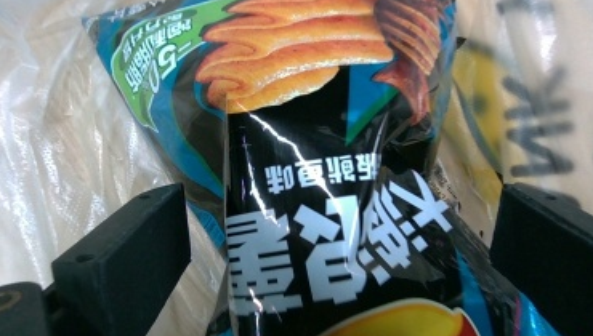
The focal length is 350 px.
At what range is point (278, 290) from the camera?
7.7cm

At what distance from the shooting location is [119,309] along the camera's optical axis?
64 millimetres

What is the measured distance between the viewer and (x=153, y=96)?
11.4 cm

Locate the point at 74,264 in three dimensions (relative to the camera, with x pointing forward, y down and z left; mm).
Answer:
(58, 16, 37)

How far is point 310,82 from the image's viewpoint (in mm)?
89

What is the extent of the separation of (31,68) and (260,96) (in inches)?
5.16

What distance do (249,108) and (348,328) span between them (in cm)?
5.6

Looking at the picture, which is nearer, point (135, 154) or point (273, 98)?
point (273, 98)

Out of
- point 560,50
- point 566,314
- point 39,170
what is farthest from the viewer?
point 39,170

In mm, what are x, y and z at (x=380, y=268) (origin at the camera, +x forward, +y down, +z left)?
(79, 23, -19)

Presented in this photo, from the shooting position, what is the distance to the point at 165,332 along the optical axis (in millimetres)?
164

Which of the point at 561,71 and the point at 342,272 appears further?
the point at 561,71

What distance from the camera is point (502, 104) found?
16.4 centimetres

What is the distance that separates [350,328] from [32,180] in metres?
0.159

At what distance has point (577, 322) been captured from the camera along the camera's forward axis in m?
0.066

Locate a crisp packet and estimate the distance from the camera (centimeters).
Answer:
[332,183], 7.9 centimeters

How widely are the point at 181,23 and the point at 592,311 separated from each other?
128 mm

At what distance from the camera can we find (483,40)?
0.166 meters
